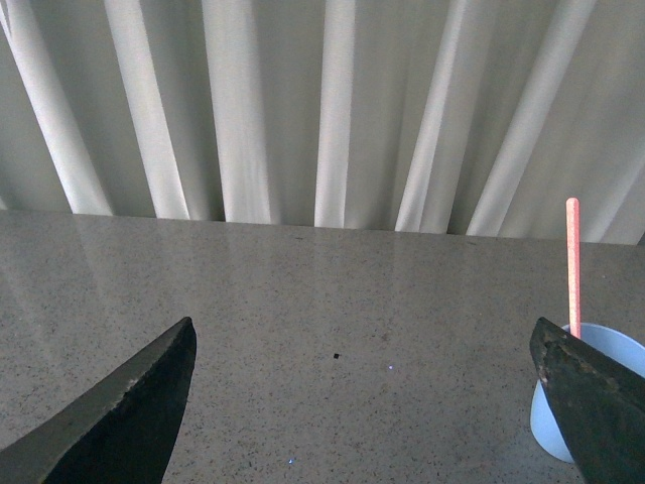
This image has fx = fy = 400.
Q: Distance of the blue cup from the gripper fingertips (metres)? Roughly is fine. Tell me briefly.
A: roughly 0.33 m
